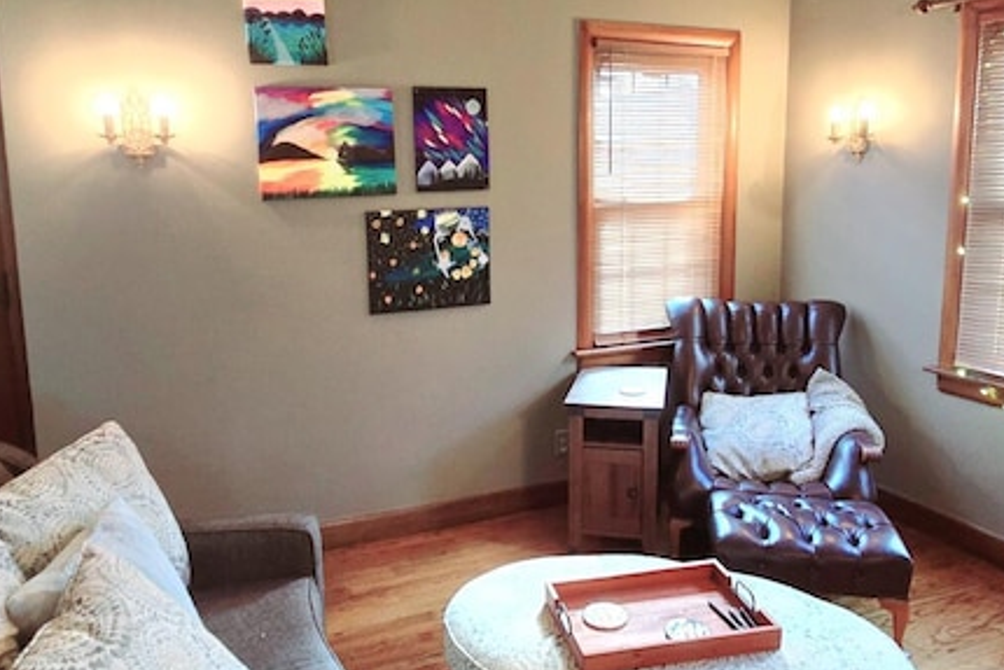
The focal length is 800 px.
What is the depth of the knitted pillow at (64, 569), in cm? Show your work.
Edge pixels: (9, 613), (184, 574)
True span ~ 33.7 cm
Span in pixels = sqrt((184 - 9)**2 + (613 - 574)**2) = 179 px
Depth = focal length * true span / span in pixels = 800 * 33.7 / 179 = 150.6 cm
